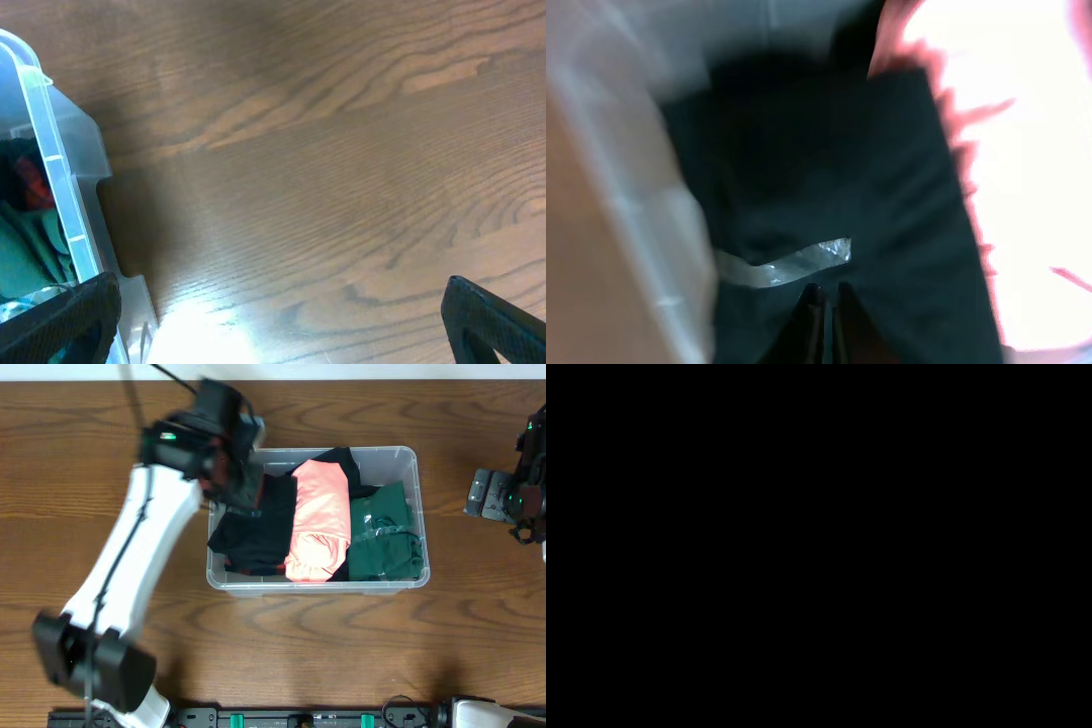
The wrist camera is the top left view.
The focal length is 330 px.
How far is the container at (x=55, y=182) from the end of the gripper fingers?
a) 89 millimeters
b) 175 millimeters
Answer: b
